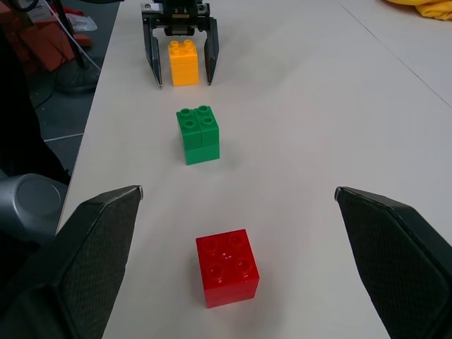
Q1. Find the depth of the red cube at (229, 273).
a) 15.0 cm
b) 10.4 cm
A1. a)

Q2. To grasp the red cube at (229, 273), what opening width is needed?
a) 3.0 cm
b) 5.2 cm
A2. a)

Q3. What's the biggest dimension of the red cube at (229, 273)?
a) 4.3 cm
b) 16.8 cm
c) 8.5 cm
A3. a)

